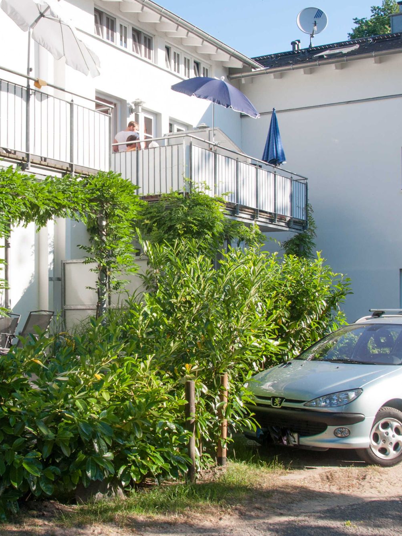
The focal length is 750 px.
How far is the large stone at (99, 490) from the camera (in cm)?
576.6
